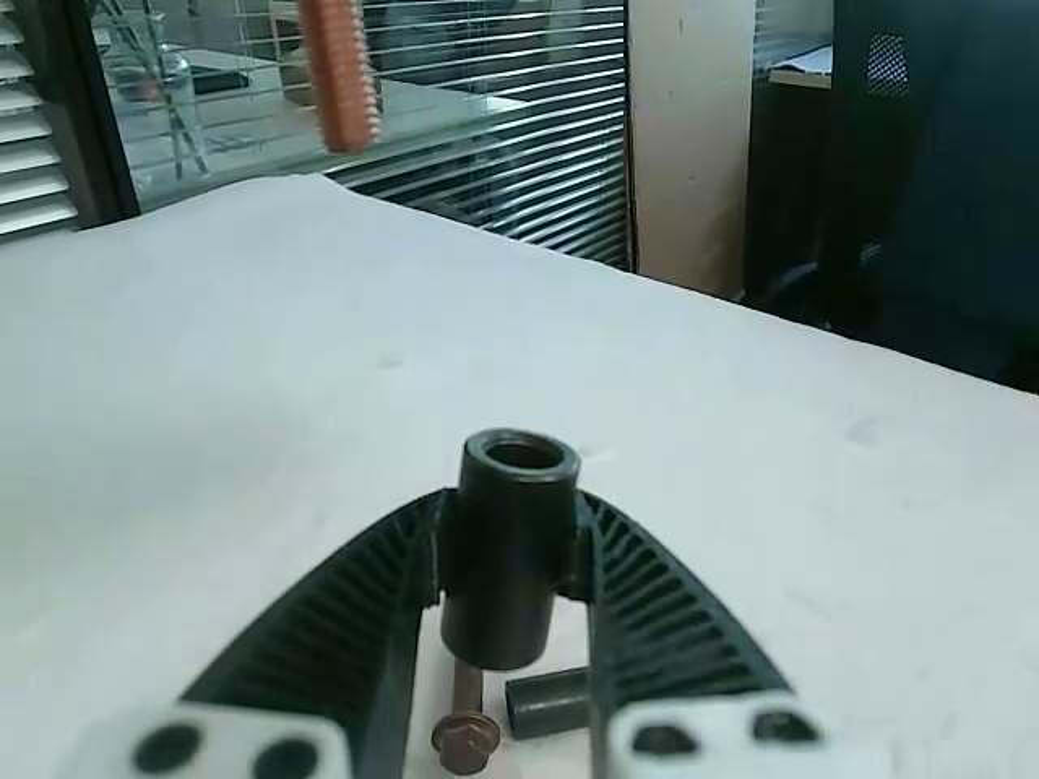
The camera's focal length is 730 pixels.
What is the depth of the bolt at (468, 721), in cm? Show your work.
Physical size ≈ 1.7 cm
Edges: (447, 714), (499, 731)
Size in pixels = √((499 - 447)² + (731 - 714)²) = 55 px
Distance = focal length · physical size / size in pixels = 730 · 1.7 / 55 = 22.6 cm
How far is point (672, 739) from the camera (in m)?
0.077
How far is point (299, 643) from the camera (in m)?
0.094
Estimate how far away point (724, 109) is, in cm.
181.1
